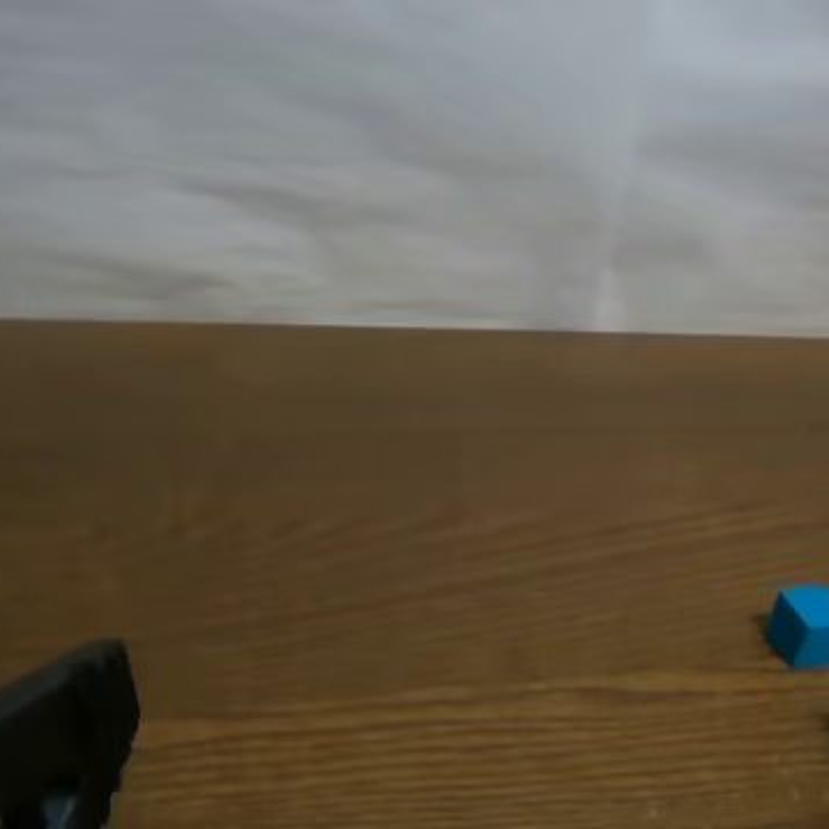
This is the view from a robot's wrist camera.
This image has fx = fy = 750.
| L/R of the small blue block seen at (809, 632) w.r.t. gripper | right |
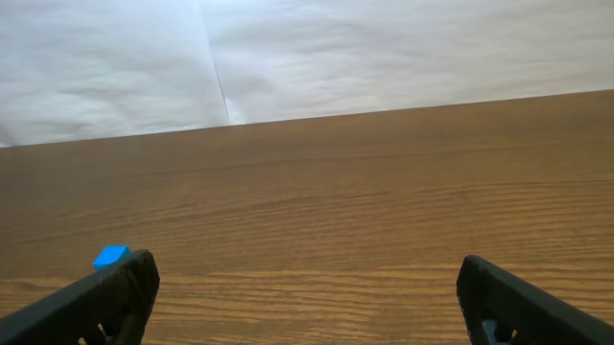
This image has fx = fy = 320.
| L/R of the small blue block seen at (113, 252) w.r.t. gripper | left |
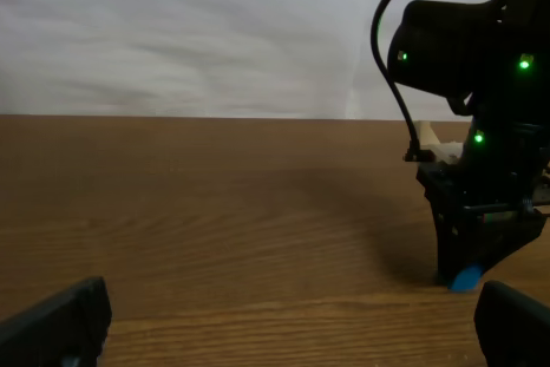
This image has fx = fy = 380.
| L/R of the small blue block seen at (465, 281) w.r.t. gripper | right |
